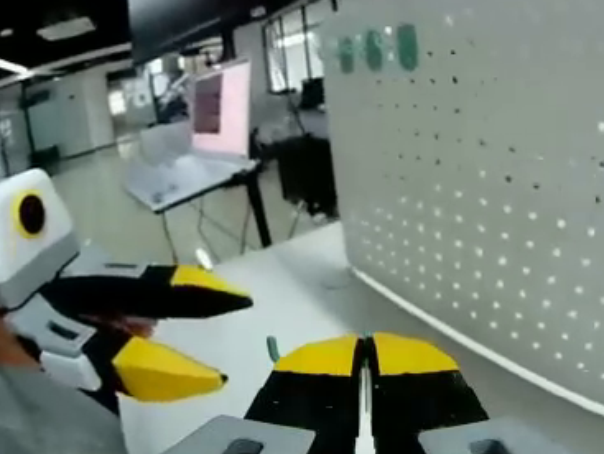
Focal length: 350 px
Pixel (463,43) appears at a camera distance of 0.22m.
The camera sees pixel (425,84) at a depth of 0.28m.
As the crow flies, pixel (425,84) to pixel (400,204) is 0.14m.
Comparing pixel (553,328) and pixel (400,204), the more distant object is pixel (400,204).
